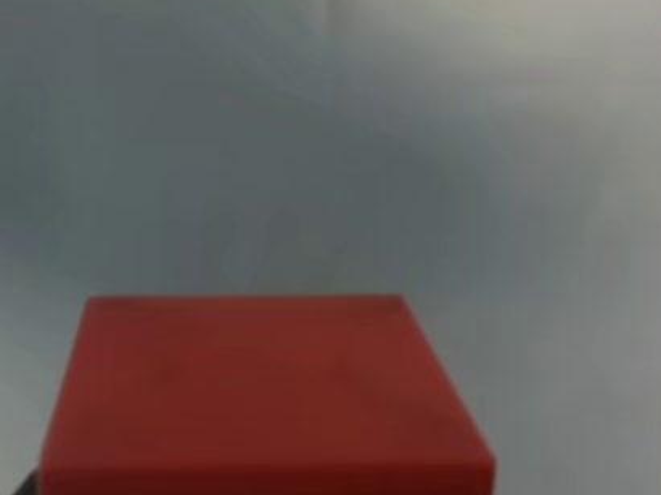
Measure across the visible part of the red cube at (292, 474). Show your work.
True size ≈ 4.3 cm
Opposite edges: (39, 474), (494, 474)
Size in pixels = 494 - 39 = 455 px
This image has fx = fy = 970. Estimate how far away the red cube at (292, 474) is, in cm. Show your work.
Depth = focal length · true size / size in pixels = 970 · 4.3 / 455 = 9.2 cm
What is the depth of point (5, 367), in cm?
19.5
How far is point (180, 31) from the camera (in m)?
0.165
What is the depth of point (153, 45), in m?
0.166
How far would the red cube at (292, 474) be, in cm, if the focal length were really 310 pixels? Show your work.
Depth = focal length · true size / size in pixels = 310 · 4.3 / 455 = 2.9 cm
